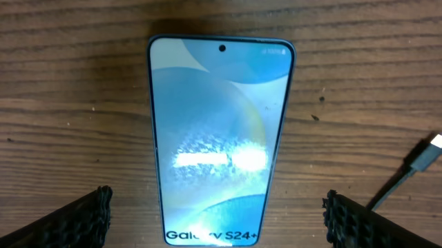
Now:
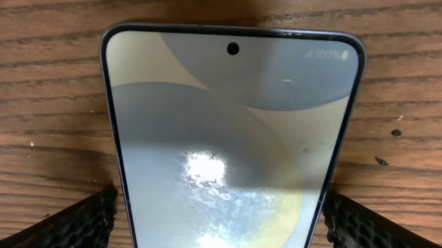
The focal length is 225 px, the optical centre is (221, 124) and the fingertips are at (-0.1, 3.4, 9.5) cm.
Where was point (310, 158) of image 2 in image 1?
[269, 113]
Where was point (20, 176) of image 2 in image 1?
[83, 131]
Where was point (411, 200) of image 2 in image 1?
[336, 144]
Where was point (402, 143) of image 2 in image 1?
[326, 106]
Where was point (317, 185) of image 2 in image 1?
[274, 132]
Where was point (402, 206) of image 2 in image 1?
[331, 149]
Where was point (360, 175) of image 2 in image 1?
[303, 127]
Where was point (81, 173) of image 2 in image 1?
[125, 129]
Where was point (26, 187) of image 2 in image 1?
[86, 140]
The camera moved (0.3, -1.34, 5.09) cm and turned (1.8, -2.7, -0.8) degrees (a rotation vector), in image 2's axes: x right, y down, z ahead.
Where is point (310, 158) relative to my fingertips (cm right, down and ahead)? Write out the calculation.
In image 1: (269, 113)
Lens distortion: small
Without the rotation = (269, 113) rotated by (-1.8, 2.7, 0.8) degrees = (280, 121)
Parallax in y = 121 - 158 = -37 px
Pixels from centre = 121 - 124 = -3 px
Depth = (focal length * move down - pixels from centre * move ahead) / parallax = (225 * (-1.34) - (-3) * 5.09) / (-37) = (-301.5 - (-15.27)) / (-37) = -286.23 / (-37) = 7.7 cm
Right of the camera = (x - centre x) * depth / focal length = (310 - 221) * 7.7 / 225 = 3.0 cm
Down from the camera = (y - centre y) * depth / focal length = (158 - 124) * 7.7 / 225 = 1.2 cm
Offset = (right, down, depth) - fingertips = (3.0, 1.2, 7.7) - (-0.1, 3.4, 9.5) = (3.1, -2.2, -1.8) cm
If I closed now, would that point be between the fingertips? no
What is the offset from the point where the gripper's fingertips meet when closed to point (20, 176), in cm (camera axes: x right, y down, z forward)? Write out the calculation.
In image 1: (83, 131)
Lens distortion: small
Without the rotation = (83, 131) rotated by (-1.8, 2.7, 0.8) degrees = (97, 136)
Parallax in x = 97 - 20 = 77 px
Pixels from centre = 97 - 221 = -124 px
Depth = (focal length * move right - pixels from centre * move ahead) / parallax = (225 * 0.3 - (-124) * 5.09) / 77 = (67.5 - (-631.16)) / 77 = 698.66 / 77 = 9.1 cm
Right of the camera = (x - centre x) * depth / focal length = (20 - 221) * 9.1 / 225 = -8.1 cm
Down from the camera = (y - centre y) * depth / focal length = (176 - 124) * 9.1 / 225 = 2.1 cm
Offset = (right, down, depth) - fingertips = (-8.1, 2.1, 9.1) - (-0.1, 3.4, 9.5) = (-8.0, -1.3, -0.4) cm
If I closed now, would that point be between the fingertips? no
